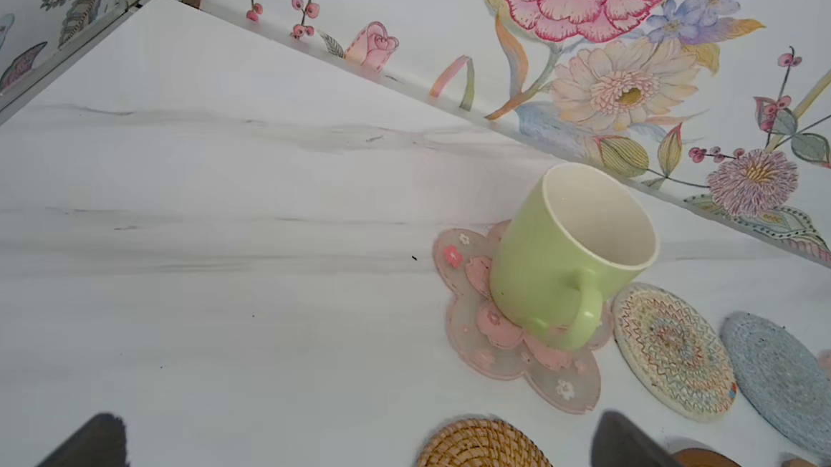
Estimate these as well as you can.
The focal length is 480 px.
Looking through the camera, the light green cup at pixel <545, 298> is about 32.4 cm away.
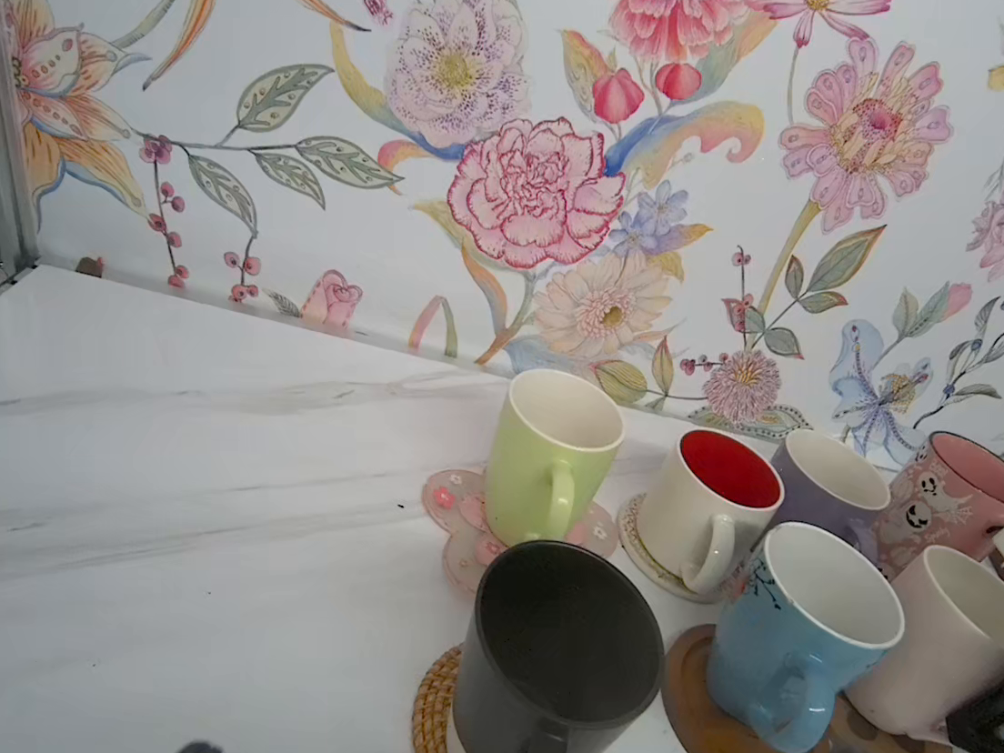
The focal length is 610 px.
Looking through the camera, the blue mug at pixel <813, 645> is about 31.6 cm away.
